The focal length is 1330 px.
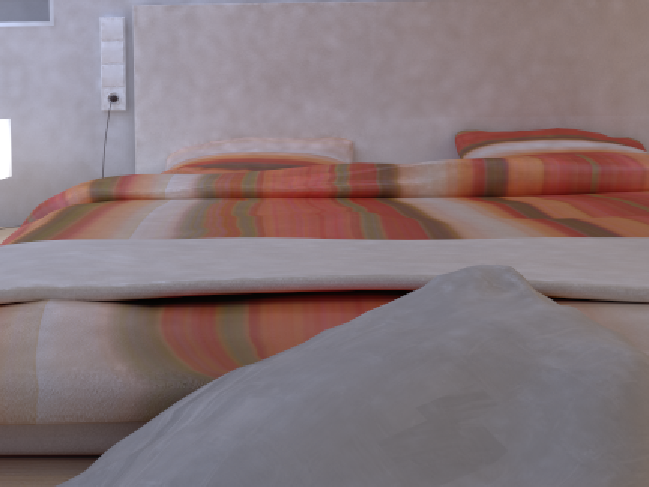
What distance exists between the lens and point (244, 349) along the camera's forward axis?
4.01 feet

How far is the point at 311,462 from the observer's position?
0.96m

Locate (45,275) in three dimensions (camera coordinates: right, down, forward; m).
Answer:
(-0.29, 0.03, 1.36)

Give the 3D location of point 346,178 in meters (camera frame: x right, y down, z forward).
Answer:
(0.05, -0.15, 3.03)

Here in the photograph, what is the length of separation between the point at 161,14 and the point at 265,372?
118 inches

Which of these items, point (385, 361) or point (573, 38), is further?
point (573, 38)

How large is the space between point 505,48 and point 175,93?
0.99 metres

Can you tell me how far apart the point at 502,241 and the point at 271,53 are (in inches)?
91.3

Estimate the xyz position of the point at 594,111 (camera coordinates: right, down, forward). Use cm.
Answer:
(80, -39, 405)

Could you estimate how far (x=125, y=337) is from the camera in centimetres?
123

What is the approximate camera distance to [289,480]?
3.13 feet

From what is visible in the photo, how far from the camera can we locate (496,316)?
1132 millimetres

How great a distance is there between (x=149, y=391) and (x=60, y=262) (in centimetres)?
33

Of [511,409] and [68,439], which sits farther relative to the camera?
[68,439]

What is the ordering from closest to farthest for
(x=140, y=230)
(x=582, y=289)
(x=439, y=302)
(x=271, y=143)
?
(x=439, y=302) → (x=582, y=289) → (x=140, y=230) → (x=271, y=143)

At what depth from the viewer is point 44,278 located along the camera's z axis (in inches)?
52.8

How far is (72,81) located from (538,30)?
1416 millimetres

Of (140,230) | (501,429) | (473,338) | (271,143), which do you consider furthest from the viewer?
(271,143)

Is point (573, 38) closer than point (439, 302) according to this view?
No

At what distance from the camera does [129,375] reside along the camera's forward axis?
119 cm

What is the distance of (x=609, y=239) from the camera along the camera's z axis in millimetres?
1794

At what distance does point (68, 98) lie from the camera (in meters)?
4.07

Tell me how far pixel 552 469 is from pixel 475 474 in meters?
0.05
